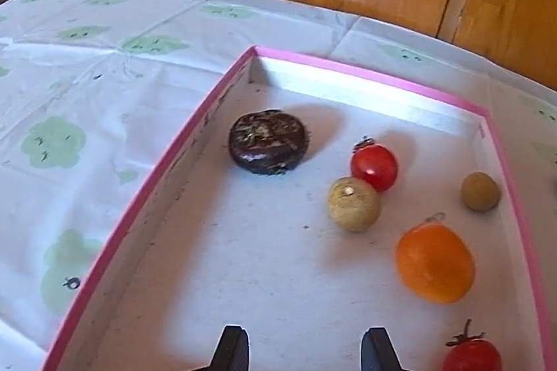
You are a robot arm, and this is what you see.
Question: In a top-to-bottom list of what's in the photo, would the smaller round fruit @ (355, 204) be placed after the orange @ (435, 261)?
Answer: no

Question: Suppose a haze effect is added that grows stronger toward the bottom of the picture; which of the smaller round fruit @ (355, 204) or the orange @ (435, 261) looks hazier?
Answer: the orange

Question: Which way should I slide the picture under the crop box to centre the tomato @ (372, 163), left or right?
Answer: left

